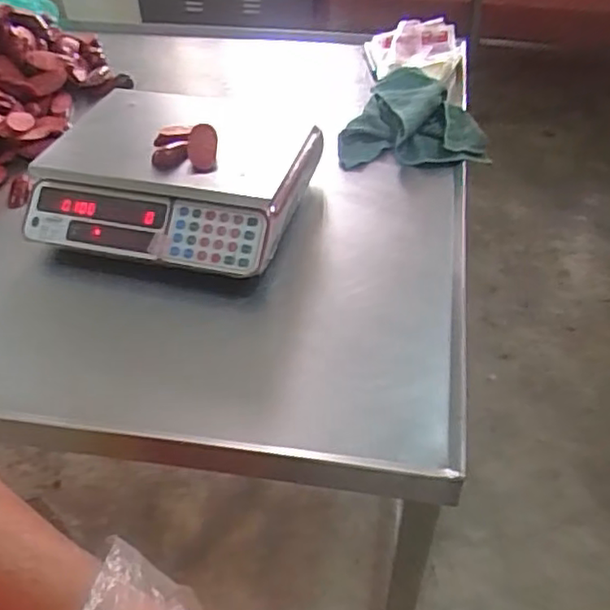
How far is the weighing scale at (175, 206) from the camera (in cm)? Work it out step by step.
Edges: (35, 158), (299, 203)
True span: about 39.7 cm
Span in the image = sqrt((299 - 35)^2 + (203 - 158)^2) = 268 px
Focal length: about 650 px
Distance from the camera = focal length * true span / span in the image = 650 * 39.7 / 268 = 96.3 cm
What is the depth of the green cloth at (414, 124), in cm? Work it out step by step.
Edges: (337, 141), (486, 135)
True span: about 25.6 cm
Span in the image = sqrt((486 - 337)^2 + (141 - 135)^2) = 149 px
Distance from the camera = focal length * true span / span in the image = 650 * 25.6 / 149 = 111.7 cm
